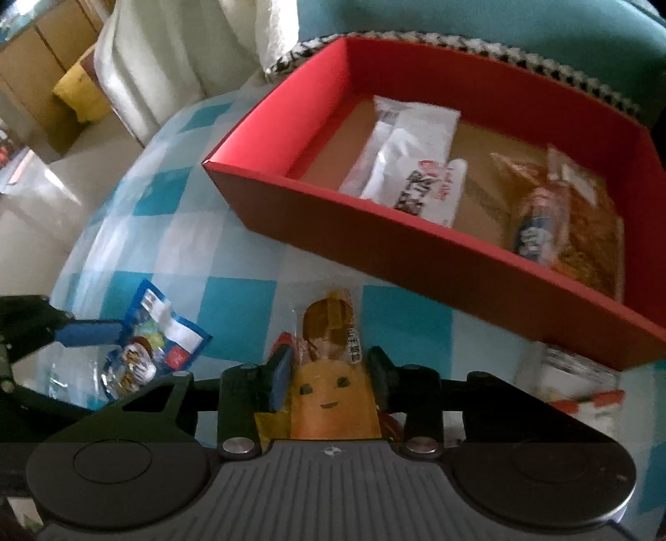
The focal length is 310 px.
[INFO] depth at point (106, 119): 1.076 m
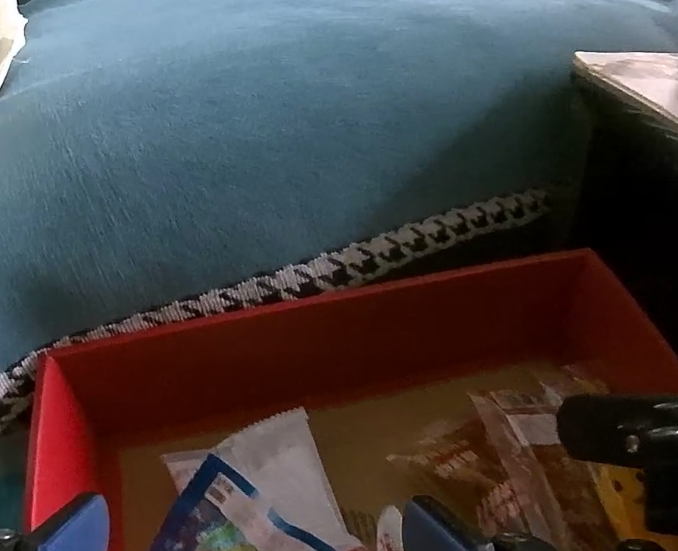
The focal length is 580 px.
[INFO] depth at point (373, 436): 0.281 m
